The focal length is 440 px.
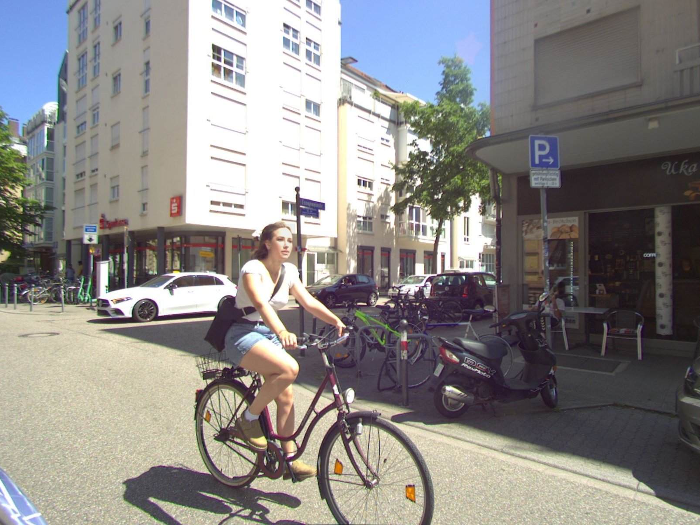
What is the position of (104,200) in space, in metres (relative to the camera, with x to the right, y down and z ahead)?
(-13.42, -3.29, 23.63)

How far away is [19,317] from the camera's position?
14107 millimetres

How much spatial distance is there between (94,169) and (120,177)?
3.67 metres

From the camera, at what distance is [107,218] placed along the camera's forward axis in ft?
76.2

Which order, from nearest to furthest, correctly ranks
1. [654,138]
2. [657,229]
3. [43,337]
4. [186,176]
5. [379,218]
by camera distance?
[654,138]
[43,337]
[657,229]
[186,176]
[379,218]

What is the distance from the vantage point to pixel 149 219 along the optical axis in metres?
20.0

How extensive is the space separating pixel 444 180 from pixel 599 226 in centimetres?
2110

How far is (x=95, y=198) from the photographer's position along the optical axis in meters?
24.7

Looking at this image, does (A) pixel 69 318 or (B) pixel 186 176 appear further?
(B) pixel 186 176

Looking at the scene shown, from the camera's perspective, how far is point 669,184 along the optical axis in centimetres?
750

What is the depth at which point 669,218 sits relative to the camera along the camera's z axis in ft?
38.2

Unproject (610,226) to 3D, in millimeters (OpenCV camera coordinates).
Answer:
(4732, -644, 8022)

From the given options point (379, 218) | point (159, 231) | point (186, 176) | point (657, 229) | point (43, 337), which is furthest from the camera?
point (379, 218)

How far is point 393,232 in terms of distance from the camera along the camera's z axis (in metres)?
31.8

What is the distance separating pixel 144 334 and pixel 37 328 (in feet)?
11.6

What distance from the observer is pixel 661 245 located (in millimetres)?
11742

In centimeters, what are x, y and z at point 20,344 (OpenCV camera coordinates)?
(-647, 156, 846)

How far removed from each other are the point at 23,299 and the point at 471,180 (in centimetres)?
2368

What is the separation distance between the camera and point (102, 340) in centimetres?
902

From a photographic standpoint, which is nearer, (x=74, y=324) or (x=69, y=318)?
(x=74, y=324)

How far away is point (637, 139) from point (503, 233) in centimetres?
4035

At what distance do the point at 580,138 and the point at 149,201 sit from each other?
62.8ft

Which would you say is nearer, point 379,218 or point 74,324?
point 74,324
